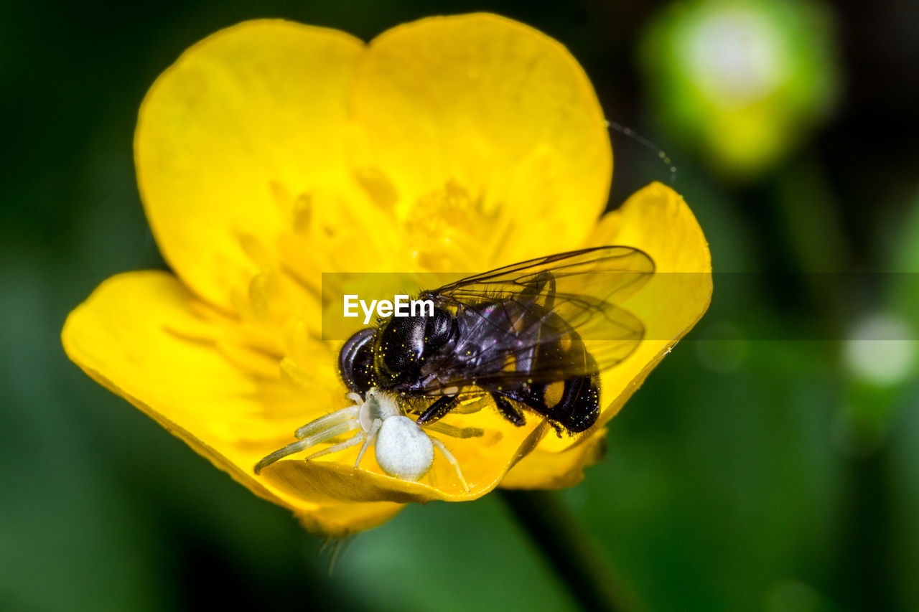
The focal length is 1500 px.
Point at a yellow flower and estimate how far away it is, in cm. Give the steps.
Location: (361, 202)
Edge pixels: (67, 344), (609, 151)
Size in pixels = sqrt((609 - 67)^2 + (344 - 151)^2) = 575 px
Actual size ≈ 2.0 cm
Distance from the camera = focal length * actual size / size in pixels = 1500 * 2.0 / 575 = 5.2 cm
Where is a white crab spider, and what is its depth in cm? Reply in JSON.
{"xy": [380, 435], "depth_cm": 4.3}
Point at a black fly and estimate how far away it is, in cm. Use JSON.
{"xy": [512, 337], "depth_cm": 4.3}
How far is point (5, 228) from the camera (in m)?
0.066
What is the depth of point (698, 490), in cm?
6.2
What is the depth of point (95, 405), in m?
0.064
